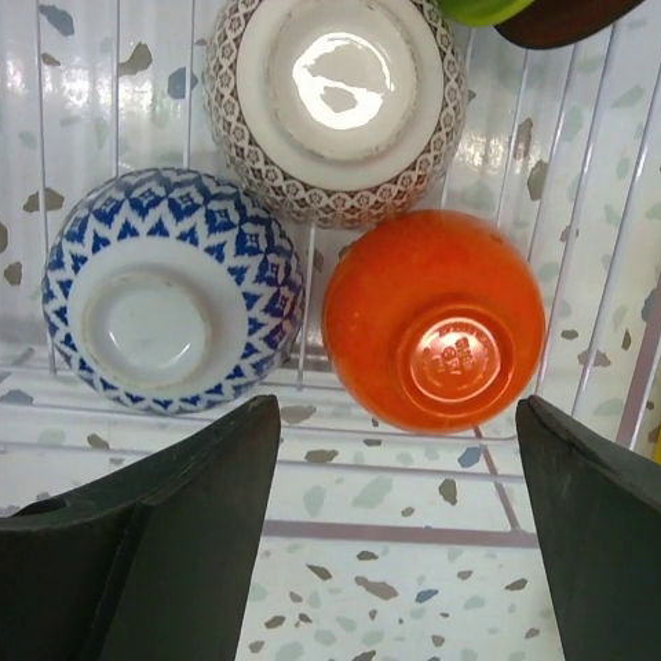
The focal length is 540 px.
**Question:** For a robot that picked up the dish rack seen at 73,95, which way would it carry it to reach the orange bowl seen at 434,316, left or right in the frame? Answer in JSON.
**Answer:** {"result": "right"}

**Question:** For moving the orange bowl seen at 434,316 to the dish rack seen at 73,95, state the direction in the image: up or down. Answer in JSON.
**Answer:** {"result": "up"}

